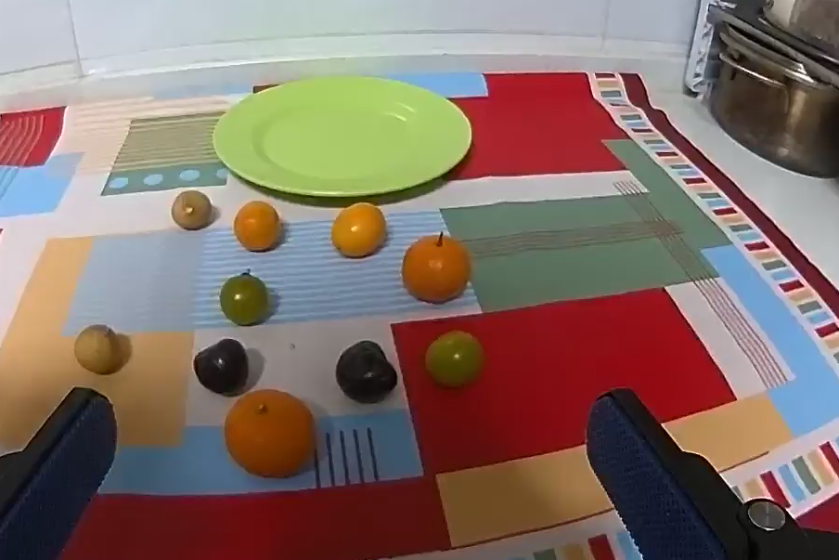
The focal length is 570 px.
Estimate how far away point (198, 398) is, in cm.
27.8
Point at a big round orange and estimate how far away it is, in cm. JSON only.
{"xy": [268, 426], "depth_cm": 23.0}
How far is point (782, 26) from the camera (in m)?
0.44
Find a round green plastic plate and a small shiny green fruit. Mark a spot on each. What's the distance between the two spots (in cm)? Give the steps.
Round green plastic plate: pixel (320, 137), depth ≈ 49.7 cm
Small shiny green fruit: pixel (454, 359), depth ≈ 27.4 cm
Gap across the image ≈ 16.2 cm
Depth gap = 49.7 - 27.4 = 22.3 cm
Distance = √(gap across the image² + depth gap²) = √(16.2² + 22.3²) = 27.6 cm
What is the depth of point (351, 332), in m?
0.32
